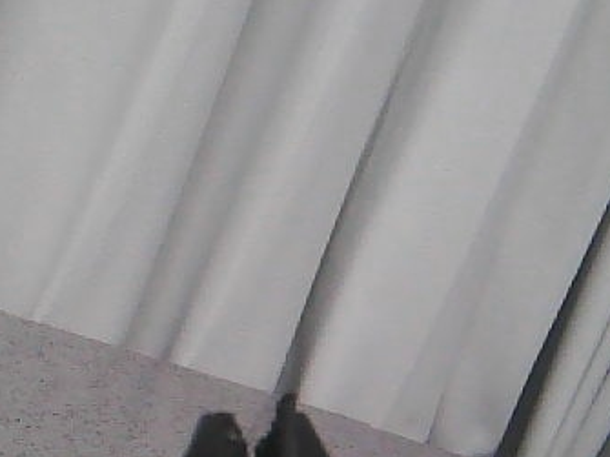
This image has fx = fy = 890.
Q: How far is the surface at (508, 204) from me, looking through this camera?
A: Approx. 73.7 centimeters.
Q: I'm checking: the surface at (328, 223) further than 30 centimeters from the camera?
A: Yep.
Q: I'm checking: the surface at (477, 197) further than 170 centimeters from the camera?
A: Nope.
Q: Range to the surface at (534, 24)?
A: Approx. 70.2 centimeters.
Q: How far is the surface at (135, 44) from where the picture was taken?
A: Approx. 60.4 centimeters.
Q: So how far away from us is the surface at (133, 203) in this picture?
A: Approx. 62.3 centimeters.
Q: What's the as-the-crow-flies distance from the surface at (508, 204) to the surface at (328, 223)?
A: Approx. 15.0 centimeters.
